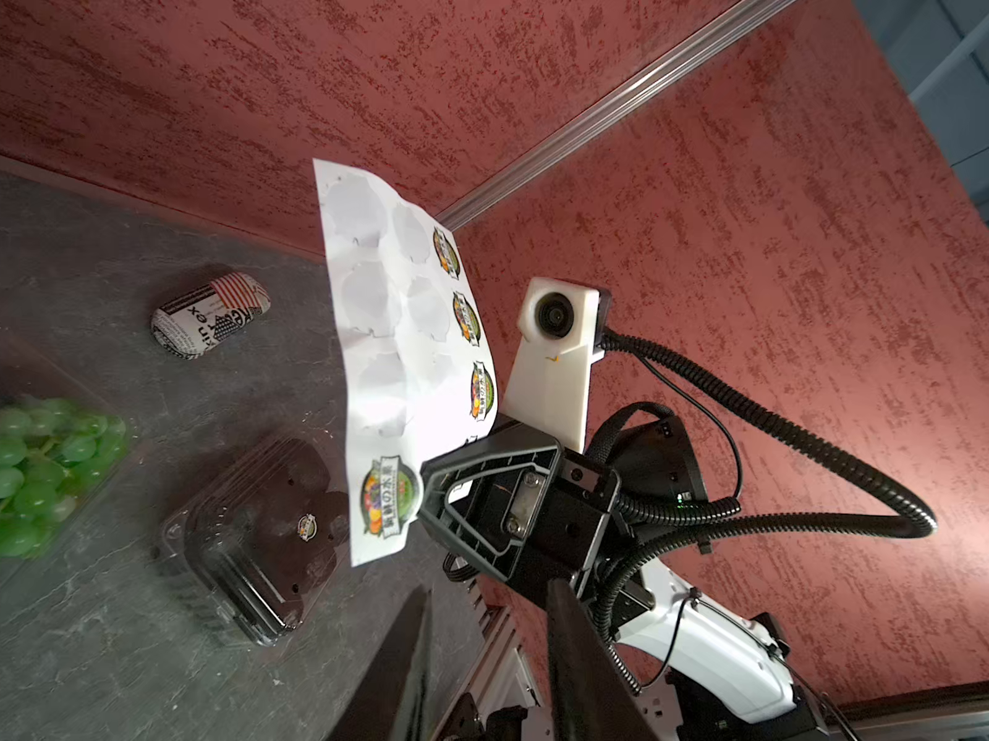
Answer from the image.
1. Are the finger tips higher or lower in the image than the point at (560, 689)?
Higher
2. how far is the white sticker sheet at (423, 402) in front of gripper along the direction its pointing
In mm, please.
51
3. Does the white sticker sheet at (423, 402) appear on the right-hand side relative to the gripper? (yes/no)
No
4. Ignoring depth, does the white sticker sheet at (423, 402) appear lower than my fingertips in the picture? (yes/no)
No
